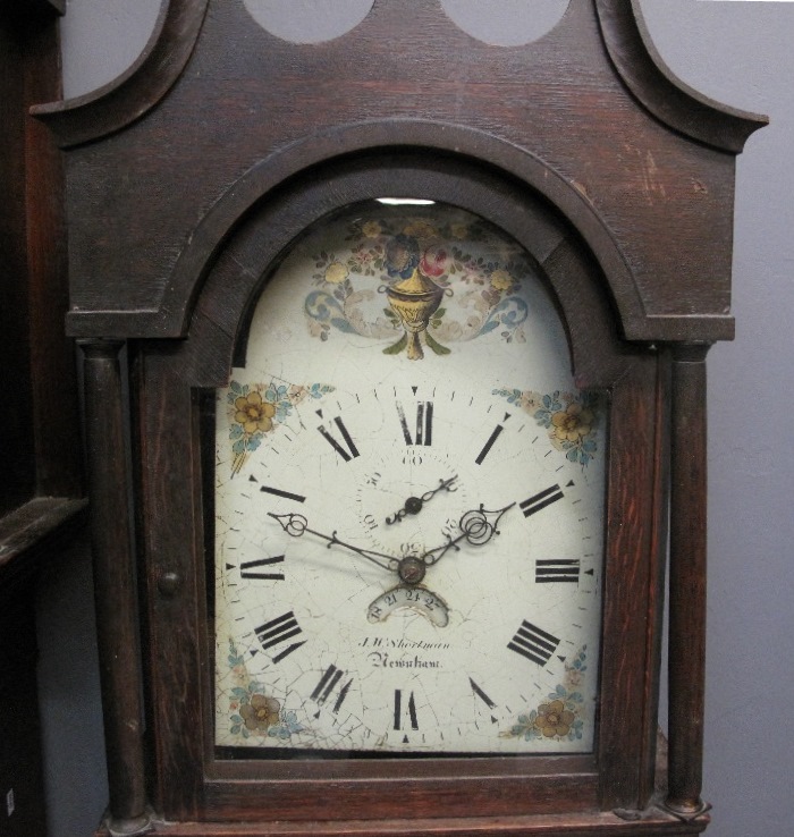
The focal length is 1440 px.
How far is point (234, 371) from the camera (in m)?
1.103
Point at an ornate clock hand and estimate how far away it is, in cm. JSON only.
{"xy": [302, 526], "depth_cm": 112.3}
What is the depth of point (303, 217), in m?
1.056
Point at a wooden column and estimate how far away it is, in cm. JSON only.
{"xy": [113, 585], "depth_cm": 107.8}
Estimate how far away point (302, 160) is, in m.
1.036
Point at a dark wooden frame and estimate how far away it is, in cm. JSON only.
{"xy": [187, 572], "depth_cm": 108.9}
